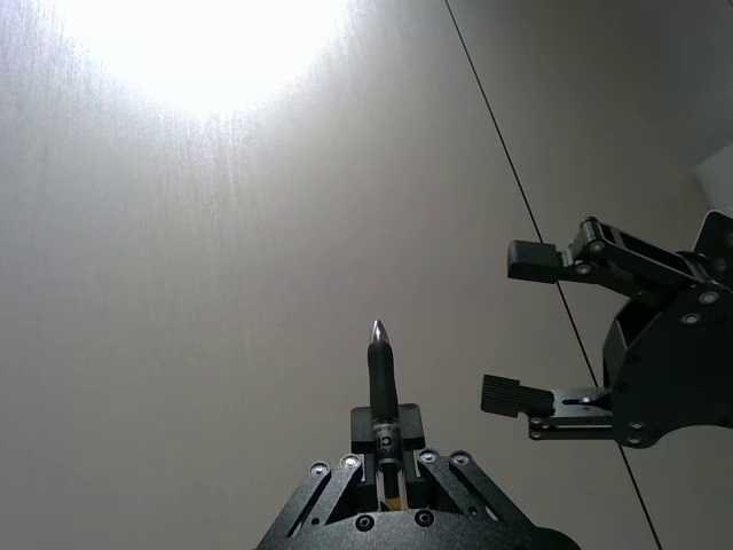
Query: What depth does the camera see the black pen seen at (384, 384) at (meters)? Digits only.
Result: 0.173
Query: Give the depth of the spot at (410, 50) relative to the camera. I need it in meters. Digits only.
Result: 0.662
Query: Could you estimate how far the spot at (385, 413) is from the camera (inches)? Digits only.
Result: 6.5
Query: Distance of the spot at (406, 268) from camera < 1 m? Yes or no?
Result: yes
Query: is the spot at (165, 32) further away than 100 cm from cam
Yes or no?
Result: no
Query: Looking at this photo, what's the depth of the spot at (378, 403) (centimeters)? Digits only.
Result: 16.8
